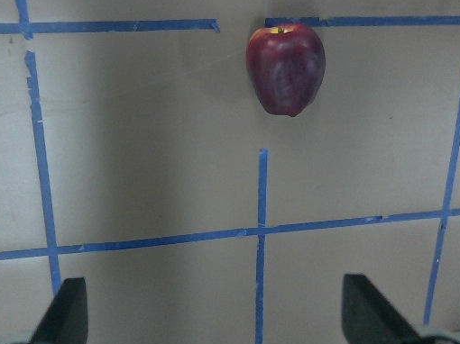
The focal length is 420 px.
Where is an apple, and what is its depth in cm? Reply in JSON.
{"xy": [286, 54], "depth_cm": 37.8}
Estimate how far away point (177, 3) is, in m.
0.412
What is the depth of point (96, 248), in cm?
47.0
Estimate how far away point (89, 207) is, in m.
0.456
